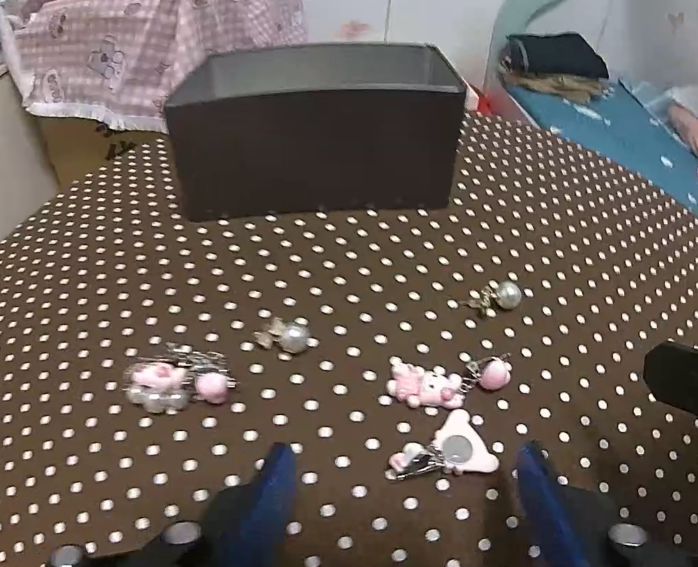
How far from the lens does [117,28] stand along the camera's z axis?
633 mm

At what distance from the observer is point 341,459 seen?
0.435ft

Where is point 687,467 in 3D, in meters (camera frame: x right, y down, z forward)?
(0.130, 0.068, 0.117)

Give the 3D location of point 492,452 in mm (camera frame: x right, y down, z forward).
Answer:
(48, 56, 131)

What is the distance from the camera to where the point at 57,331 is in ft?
0.577

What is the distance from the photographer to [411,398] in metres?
0.143

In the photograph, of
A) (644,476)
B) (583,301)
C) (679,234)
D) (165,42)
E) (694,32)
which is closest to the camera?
(644,476)

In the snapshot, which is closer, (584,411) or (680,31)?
(584,411)

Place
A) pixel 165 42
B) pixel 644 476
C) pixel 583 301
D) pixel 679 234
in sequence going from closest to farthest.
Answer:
pixel 644 476, pixel 583 301, pixel 679 234, pixel 165 42

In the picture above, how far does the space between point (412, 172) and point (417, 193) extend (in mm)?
14

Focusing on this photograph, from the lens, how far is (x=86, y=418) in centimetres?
14.4

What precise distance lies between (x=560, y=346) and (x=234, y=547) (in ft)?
0.485

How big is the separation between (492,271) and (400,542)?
129mm

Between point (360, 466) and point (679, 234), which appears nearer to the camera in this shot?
point (360, 466)

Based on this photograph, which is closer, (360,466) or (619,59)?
(360,466)

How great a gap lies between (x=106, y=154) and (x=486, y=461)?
40.89 inches

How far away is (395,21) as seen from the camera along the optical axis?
1.331m

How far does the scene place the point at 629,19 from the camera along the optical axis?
118.4cm

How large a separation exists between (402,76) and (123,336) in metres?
0.224

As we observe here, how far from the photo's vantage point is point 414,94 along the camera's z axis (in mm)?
182

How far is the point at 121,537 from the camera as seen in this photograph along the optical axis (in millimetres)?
112

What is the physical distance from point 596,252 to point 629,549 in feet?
0.603

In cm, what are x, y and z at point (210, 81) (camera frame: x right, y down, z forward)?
(-9.2, -13.1, 24.7)
